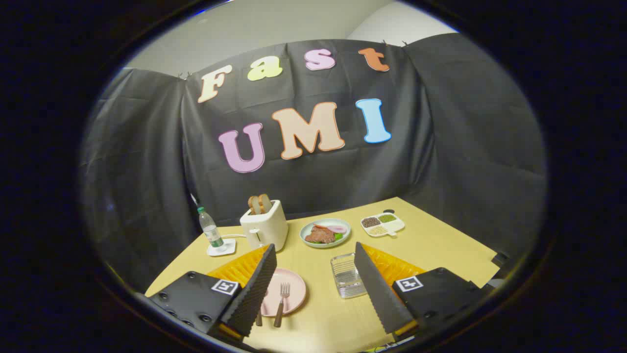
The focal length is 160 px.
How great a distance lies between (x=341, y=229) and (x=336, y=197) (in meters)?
0.31

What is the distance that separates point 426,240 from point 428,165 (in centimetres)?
62.1

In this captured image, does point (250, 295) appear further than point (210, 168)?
No

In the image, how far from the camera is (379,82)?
75.0 centimetres

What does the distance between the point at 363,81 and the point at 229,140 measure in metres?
0.90

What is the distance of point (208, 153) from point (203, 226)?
56.1 cm

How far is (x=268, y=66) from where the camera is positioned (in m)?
0.71

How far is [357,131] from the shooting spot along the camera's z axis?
0.83 metres

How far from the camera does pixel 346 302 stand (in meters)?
0.28

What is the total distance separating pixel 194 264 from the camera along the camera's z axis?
44.3 centimetres

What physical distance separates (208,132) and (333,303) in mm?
1127

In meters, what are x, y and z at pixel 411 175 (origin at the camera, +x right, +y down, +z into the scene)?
(0.582, -0.055, 0.864)

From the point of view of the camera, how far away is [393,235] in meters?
0.51

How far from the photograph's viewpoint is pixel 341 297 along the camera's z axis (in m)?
0.29

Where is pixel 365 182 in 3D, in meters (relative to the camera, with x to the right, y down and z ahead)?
(0.281, -0.007, 0.898)

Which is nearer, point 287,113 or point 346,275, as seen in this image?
point 346,275

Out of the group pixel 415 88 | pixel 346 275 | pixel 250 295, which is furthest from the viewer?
pixel 415 88

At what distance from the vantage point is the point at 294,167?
2.863 ft

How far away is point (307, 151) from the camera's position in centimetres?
85.2

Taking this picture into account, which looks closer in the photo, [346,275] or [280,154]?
[346,275]

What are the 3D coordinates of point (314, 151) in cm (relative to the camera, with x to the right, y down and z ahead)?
(-1.4, -19.8, 85.3)

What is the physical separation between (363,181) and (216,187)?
901mm

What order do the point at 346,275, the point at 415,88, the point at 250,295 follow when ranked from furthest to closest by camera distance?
the point at 415,88 → the point at 346,275 → the point at 250,295
